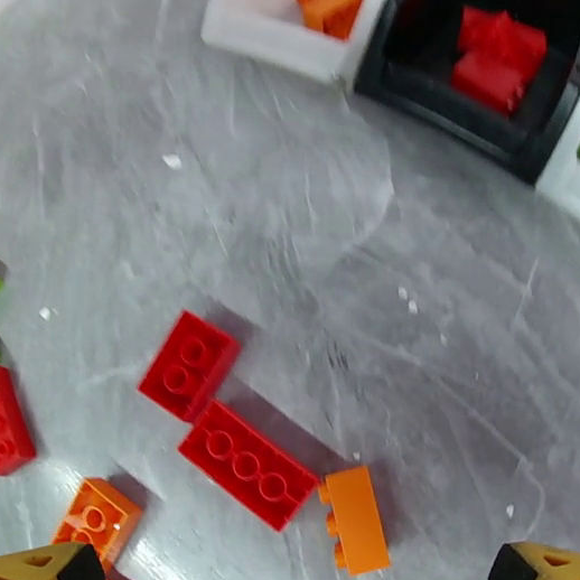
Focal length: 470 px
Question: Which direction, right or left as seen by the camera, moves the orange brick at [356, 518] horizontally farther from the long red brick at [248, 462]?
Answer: right

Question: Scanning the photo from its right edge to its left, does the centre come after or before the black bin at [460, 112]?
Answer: after

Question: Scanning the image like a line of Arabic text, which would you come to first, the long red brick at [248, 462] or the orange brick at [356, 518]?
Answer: the orange brick

